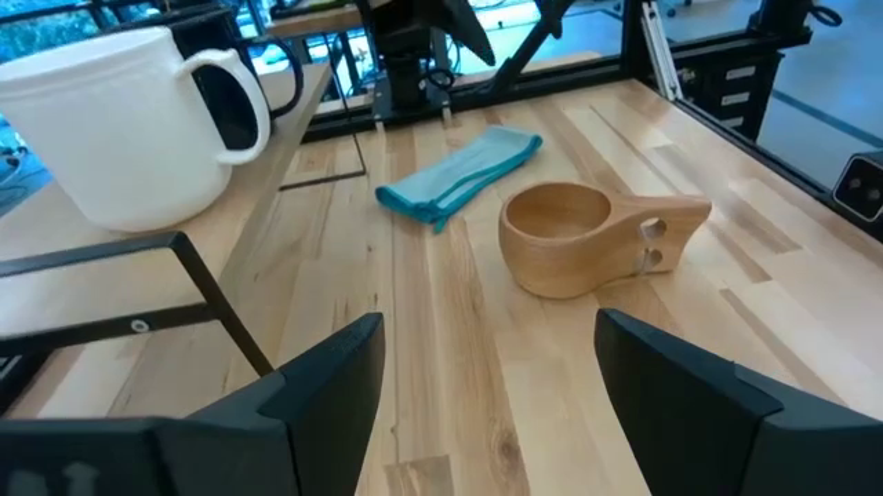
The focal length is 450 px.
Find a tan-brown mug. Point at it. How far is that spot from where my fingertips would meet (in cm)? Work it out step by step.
Where the fingertips would meet: at (487, 330), depth ~ 11.0 cm
Tan-brown mug: at (587, 236), depth ~ 32.0 cm
Ahead = object depth - fingertip depth = 32.0 - 11.0 = 21.0 cm
Right of the fingertips ~ 9.1 cm
Down from the fingertips ~ -3.1 cm
Distance = sqrt(ahead**2 + right**2 + down**2) = sqrt(21.0**2 + 9.1**2 + (-3.1)**2) = 23.1 cm
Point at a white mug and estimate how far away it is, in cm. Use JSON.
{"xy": [102, 105], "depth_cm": 19.5}
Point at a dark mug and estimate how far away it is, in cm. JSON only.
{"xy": [203, 26], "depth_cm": 27.2}
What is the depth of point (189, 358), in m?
0.382
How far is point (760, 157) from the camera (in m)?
0.485
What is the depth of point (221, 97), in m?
0.284
